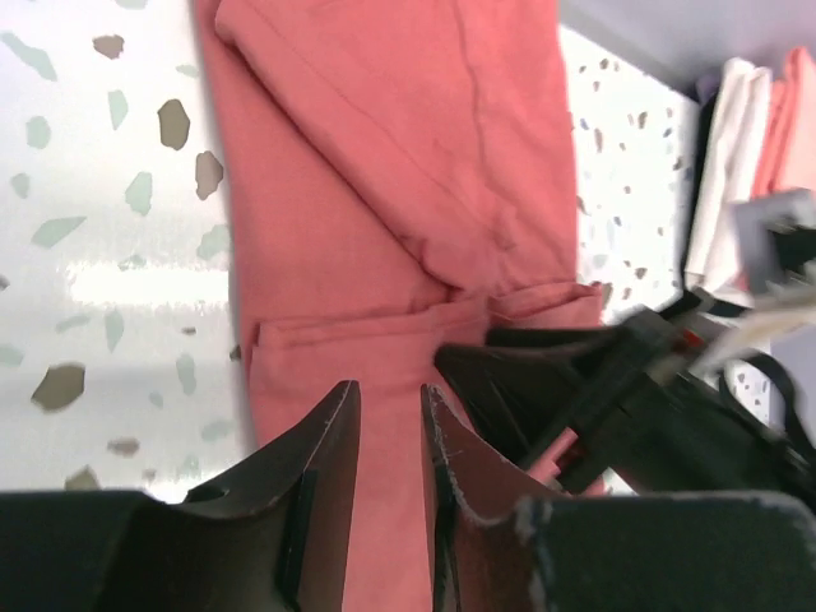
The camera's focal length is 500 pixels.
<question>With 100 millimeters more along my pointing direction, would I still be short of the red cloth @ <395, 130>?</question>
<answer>yes</answer>
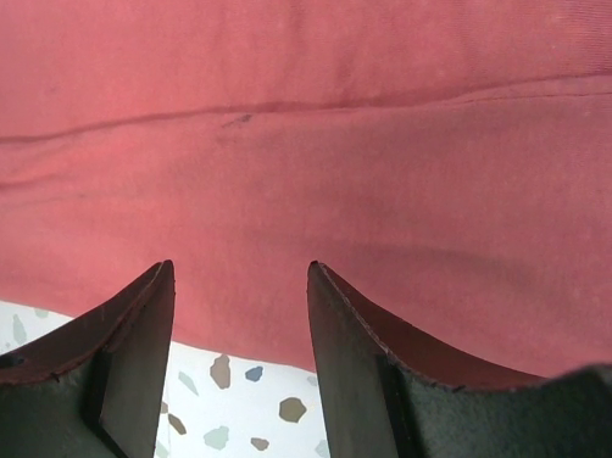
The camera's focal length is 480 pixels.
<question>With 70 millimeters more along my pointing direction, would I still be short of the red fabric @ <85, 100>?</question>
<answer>yes</answer>
